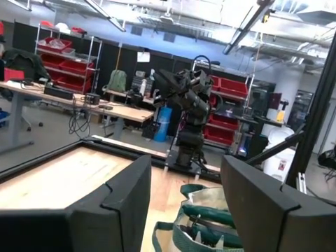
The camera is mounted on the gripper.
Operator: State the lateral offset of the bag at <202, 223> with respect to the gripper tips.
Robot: 2.5 centimetres to the right
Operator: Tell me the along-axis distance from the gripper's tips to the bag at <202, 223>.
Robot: About 8.8 centimetres
